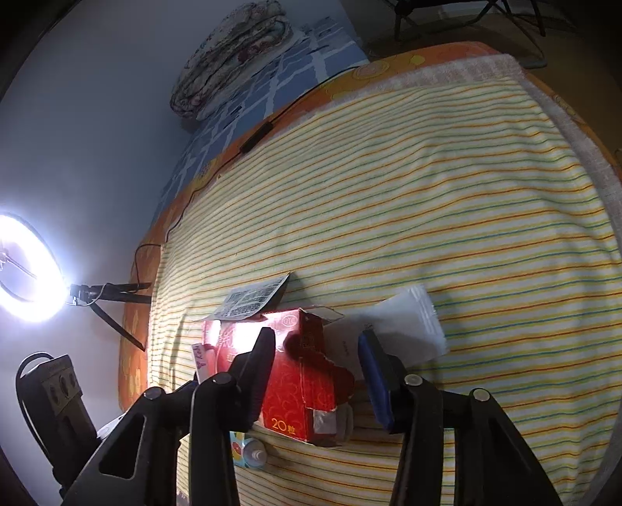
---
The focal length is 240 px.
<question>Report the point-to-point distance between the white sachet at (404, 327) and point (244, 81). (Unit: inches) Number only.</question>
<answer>47.5</answer>
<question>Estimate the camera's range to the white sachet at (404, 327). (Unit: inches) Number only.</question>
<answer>4.6</answer>
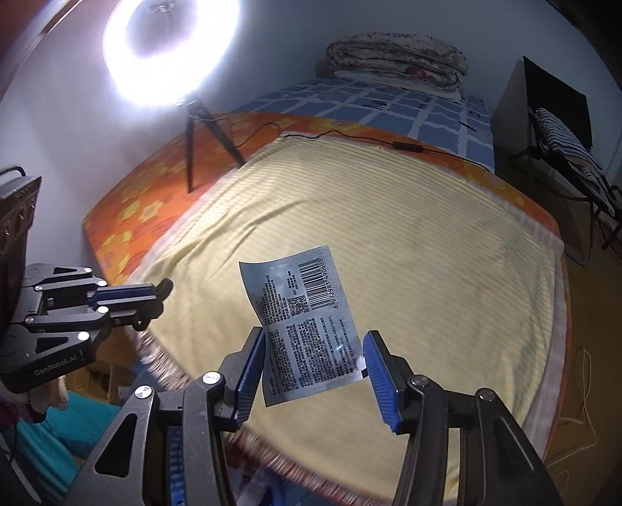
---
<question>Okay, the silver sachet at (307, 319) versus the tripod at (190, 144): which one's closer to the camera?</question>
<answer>silver sachet</answer>
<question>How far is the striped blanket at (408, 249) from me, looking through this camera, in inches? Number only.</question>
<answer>11.3</answer>
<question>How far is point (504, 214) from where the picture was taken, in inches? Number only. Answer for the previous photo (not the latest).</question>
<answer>4.2</answer>
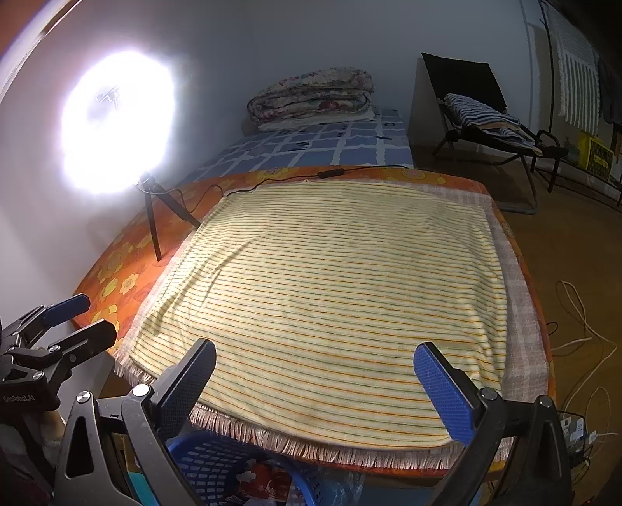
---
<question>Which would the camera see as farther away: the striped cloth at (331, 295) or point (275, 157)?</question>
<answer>point (275, 157)</answer>
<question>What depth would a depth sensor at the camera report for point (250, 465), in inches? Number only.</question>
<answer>13.5</answer>
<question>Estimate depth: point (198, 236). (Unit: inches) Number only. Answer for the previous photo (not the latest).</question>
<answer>12.7</answer>
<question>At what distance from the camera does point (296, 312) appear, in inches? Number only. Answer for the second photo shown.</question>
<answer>5.0</answer>
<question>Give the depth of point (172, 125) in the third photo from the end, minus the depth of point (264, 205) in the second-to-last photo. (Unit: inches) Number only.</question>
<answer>25.4</answer>
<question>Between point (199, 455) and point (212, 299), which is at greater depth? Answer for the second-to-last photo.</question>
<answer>point (212, 299)</answer>
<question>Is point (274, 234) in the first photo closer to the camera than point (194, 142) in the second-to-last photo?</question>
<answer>Yes</answer>
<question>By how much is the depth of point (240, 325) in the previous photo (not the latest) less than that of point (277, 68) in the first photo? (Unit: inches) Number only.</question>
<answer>14.1</answer>
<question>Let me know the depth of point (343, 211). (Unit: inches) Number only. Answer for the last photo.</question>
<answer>17.2</answer>
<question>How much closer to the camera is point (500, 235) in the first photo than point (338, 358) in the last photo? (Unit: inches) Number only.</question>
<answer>5.8</answer>
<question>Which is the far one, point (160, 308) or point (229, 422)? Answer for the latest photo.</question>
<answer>point (160, 308)</answer>
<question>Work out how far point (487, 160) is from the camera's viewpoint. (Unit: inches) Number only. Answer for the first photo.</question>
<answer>4.7</answer>
